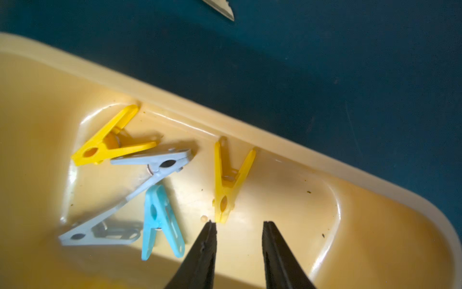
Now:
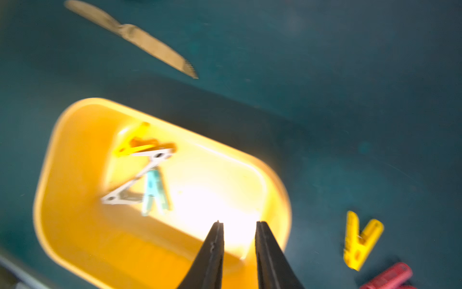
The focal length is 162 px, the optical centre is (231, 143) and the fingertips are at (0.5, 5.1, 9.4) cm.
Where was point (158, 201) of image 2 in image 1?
[168, 235]
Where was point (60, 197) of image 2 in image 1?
out of view
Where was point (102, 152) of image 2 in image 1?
[50, 154]
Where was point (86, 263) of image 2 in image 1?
out of view
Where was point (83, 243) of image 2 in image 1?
out of view
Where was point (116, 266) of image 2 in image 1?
out of view
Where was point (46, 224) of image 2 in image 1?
out of view
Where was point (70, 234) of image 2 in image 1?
out of view
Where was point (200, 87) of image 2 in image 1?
[233, 37]
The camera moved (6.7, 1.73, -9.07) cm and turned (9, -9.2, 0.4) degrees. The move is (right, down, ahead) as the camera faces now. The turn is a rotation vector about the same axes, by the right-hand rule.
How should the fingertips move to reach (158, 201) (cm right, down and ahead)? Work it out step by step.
In image 1: (168, 235)
Lens distortion: small
Without the rotation = (168, 235) rotated by (-9, 9.2, -0.4) degrees = (192, 267)
Disparity in y = 267 - 201 = 66 px
Pixels from centre = 267 - 143 = 124 px
Depth = (focal length * move down - pixels from centre * move ahead) / disparity = (162 * 1.73 - 124 * (-9.07)) / 66 = (280.26 - (-1124.68)) / 66 = 1404.94 / 66 = 21.3 cm
Right of the camera ~ -9.6 cm
Down from the camera ~ 7.1 cm
Offset = (right, down, depth) - fingertips = (-9.6, 7.1, 21.3) - (0.5, 5.1, 9.4) = (-10.1, 2.0, 11.9) cm
Between the fingers? no
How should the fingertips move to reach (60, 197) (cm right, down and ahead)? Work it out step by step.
In image 1: out of view, so can't triangulate
Estimated depth ~ 17.5 cm
Right of the camera ~ -18.6 cm
Down from the camera ~ 5.5 cm
Offset = (right, down, depth) - fingertips = (-18.6, 5.5, 17.5) - (0.5, 5.1, 9.4) = (-19.1, 0.4, 8.1) cm
Between the fingers? no
